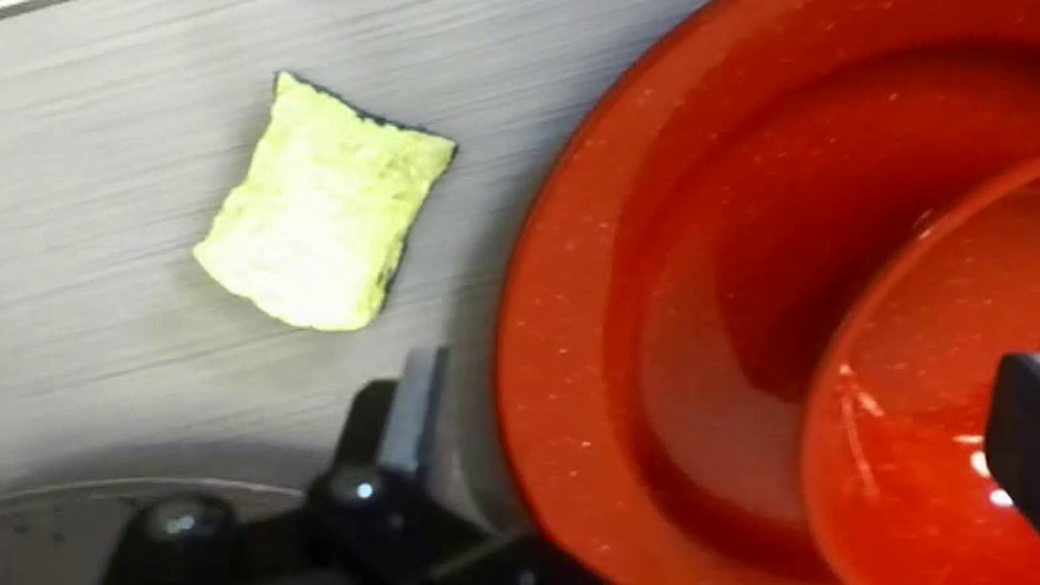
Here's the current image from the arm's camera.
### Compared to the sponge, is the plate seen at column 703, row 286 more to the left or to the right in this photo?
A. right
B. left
A

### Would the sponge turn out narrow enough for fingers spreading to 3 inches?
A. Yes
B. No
A

